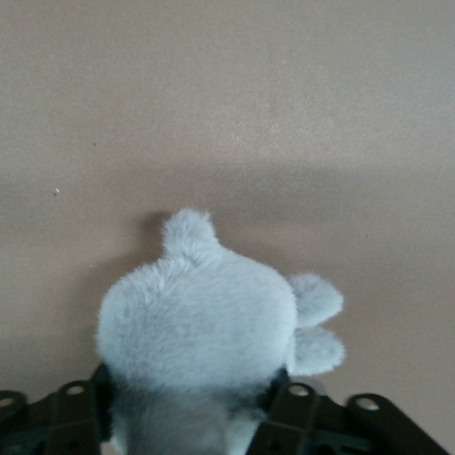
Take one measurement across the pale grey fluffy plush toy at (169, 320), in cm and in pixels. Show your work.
Actual size ~ 6.0 cm
Edges: (119, 279), (259, 395)
Apparent size = sqrt((259 - 119)**2 + (395 - 279)**2) = 182 px
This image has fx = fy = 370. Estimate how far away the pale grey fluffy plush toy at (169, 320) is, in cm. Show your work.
Depth = focal length * actual size / apparent size = 370 * 6.0 / 182 = 12.2 cm
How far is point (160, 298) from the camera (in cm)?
12.2
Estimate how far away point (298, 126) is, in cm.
17.7
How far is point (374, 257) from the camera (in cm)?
20.3
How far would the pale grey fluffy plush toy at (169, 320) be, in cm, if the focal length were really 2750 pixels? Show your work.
Depth = focal length * actual size / apparent size = 2750 * 6.0 / 182 = 90.7 cm
